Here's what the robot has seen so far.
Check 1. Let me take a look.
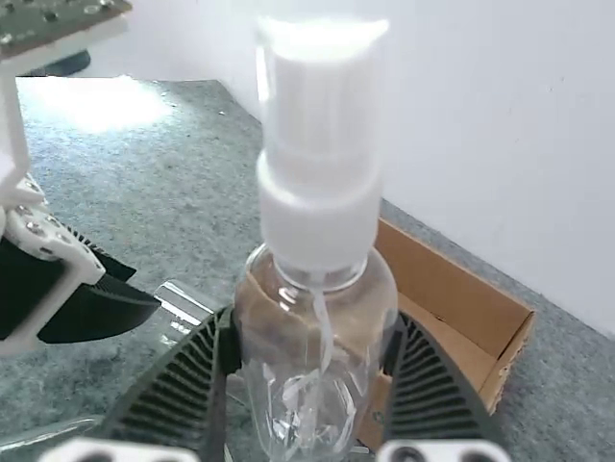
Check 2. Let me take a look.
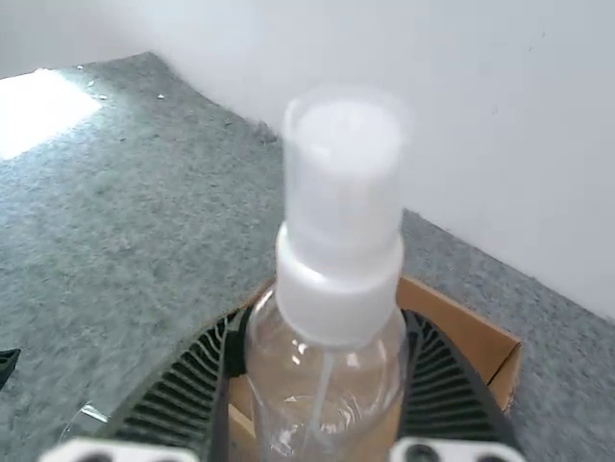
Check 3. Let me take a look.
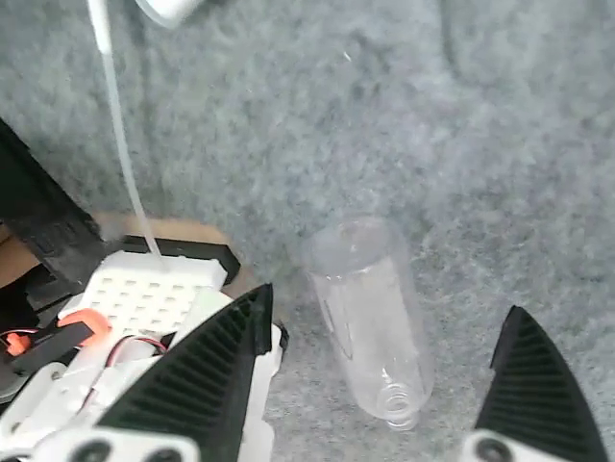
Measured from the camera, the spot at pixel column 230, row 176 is 185 mm away.
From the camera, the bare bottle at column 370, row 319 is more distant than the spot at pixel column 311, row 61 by 35 mm.
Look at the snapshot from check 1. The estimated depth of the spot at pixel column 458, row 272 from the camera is 345 mm.
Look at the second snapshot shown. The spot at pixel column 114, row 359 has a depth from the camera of 284 mm.
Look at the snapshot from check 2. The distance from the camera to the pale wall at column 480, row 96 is 370 mm.
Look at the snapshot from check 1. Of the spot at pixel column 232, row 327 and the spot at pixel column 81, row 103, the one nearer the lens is the spot at pixel column 232, row 327.
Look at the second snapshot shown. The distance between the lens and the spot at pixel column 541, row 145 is 357 mm.
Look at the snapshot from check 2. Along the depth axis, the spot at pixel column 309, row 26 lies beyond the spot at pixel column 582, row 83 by 123 mm.
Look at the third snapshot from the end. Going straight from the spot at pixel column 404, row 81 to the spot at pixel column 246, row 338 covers 433 mm.
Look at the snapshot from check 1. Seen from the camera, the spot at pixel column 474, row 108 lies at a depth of 441 mm.
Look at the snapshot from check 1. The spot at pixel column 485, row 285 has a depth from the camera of 336 mm.
